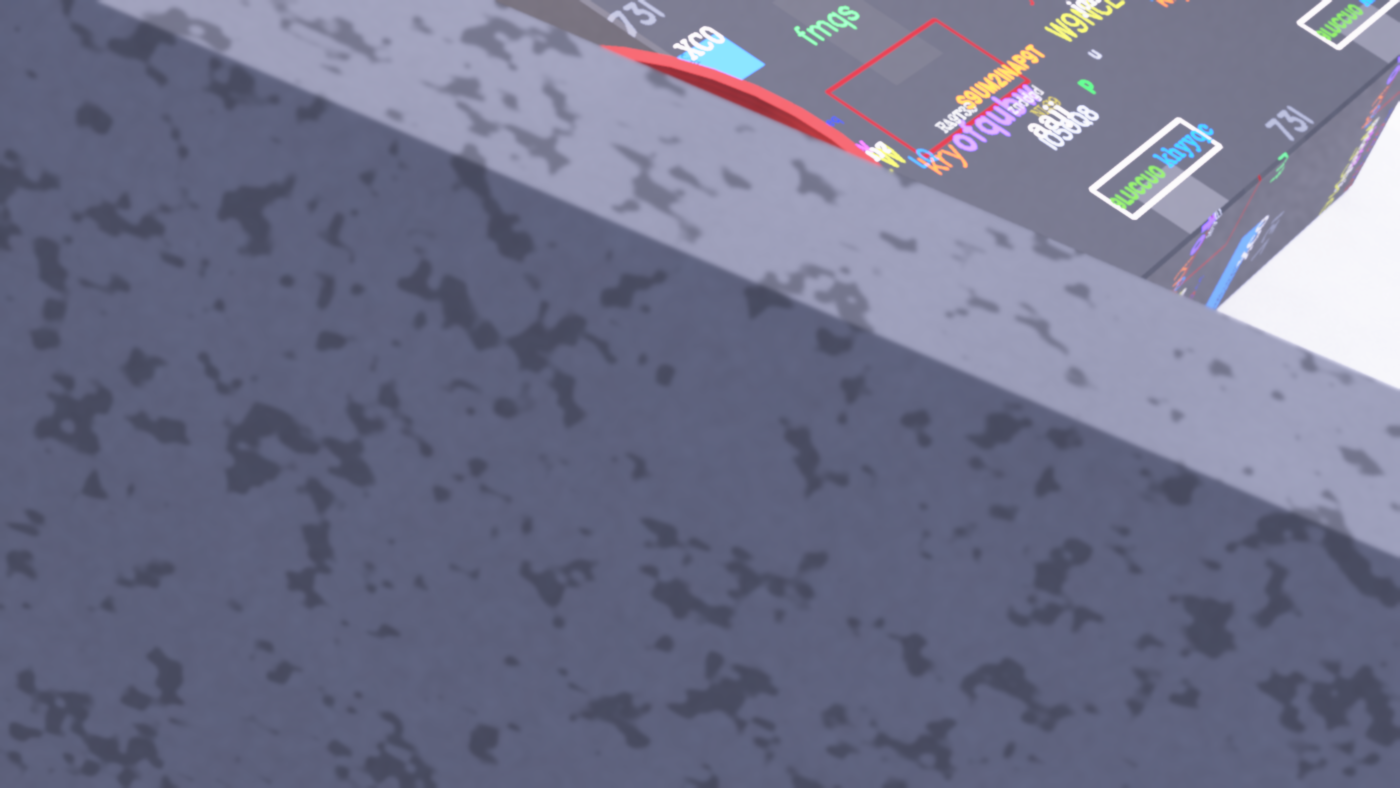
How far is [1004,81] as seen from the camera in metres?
0.749

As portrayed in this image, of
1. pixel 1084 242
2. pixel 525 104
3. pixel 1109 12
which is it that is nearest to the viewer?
pixel 525 104

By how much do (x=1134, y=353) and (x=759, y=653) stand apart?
36 mm

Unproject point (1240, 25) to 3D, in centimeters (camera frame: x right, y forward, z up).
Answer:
(11.2, 79.7, 7.6)

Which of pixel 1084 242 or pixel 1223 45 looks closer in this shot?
pixel 1084 242

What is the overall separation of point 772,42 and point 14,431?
1.493ft

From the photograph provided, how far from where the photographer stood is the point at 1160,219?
73.0cm

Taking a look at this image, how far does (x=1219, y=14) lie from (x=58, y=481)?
54.0 centimetres

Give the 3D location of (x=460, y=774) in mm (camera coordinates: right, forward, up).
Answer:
(-18, 296, -29)

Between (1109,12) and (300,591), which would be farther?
(1109,12)

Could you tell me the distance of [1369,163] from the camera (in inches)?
34.23

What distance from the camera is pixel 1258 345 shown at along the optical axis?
28.0 cm

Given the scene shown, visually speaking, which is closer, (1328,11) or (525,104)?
(525,104)

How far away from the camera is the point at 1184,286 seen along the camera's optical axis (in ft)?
2.471

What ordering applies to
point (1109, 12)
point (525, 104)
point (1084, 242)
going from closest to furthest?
point (525, 104) → point (1084, 242) → point (1109, 12)

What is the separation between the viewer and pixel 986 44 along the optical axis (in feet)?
2.485

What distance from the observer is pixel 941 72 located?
74.4cm

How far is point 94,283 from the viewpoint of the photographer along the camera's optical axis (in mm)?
277

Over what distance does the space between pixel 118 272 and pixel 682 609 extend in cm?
4.8

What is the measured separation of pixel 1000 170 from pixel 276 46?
0.466 metres

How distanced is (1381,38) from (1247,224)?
68 millimetres

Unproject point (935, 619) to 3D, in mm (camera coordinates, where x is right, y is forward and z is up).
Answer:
(17, 277, -16)

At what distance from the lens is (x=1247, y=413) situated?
10.73 inches
